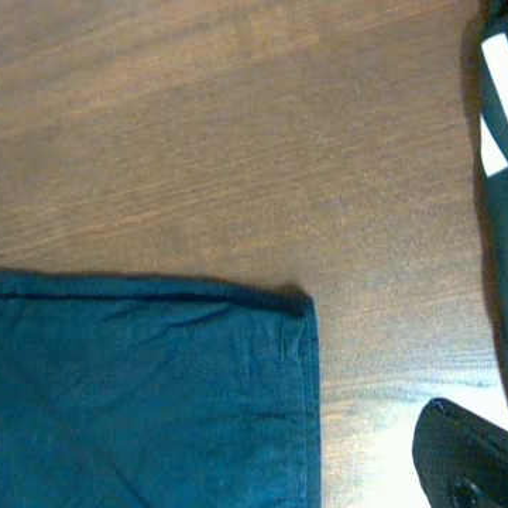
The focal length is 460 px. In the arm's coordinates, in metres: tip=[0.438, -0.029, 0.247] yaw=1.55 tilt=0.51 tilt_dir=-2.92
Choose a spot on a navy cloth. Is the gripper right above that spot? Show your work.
Navy cloth: pixel (144, 376)
Spot straight below the gripper: (247, 321)
Gap right in the picture ≈ -0.079 m
Gap up in the picture ≈ -0.045 m
Picture right, in the arm's axes = (cos(yaw), sin(yaw)) = (cos(1.55), sin(1.55)) = (0.021, 1.000)
Picture up, in the arm's axes = (-sin(yaw), cos(yaw)) = (-1.000, 0.021)
Move = gap right * picture right + gap up * picture up = -0.079 * (0.021, 1.000) + (-0.045) * (-1.000, 0.021) = (0.043, -0.080) m
Target = tip + move = (0.438, -0.029) + (0.043, -0.080) = (0.481, -0.109) m
Length of the move = sqrt(0.043^2 + (-0.080)^2) = 0.091 m
Lined up (within 0.02 m)? 0.091 >= 0.02, so no
